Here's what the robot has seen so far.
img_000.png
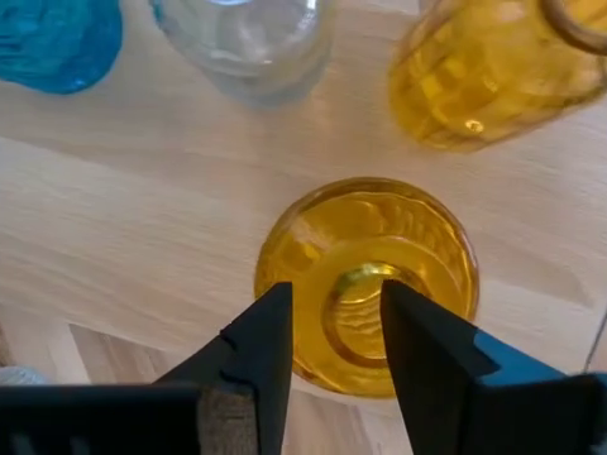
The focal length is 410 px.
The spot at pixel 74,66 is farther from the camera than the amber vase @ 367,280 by 6.3cm.
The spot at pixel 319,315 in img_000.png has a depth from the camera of 11.5cm.
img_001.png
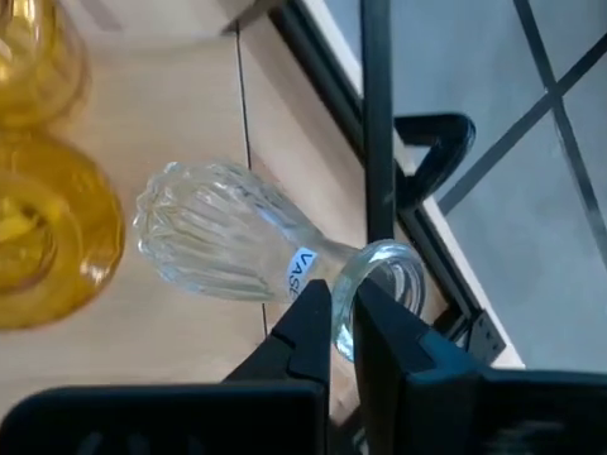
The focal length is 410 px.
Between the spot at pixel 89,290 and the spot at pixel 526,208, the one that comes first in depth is the spot at pixel 89,290.
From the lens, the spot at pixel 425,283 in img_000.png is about 11.9cm away.
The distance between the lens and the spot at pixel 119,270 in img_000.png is 21.2cm.
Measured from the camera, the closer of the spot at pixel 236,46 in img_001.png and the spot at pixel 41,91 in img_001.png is the spot at pixel 41,91 in img_001.png.
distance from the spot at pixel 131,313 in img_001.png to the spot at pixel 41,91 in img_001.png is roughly 13.8cm
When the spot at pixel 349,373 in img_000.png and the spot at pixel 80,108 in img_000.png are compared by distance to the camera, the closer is the spot at pixel 349,373 in img_000.png.
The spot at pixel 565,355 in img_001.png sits 209.3cm from the camera.
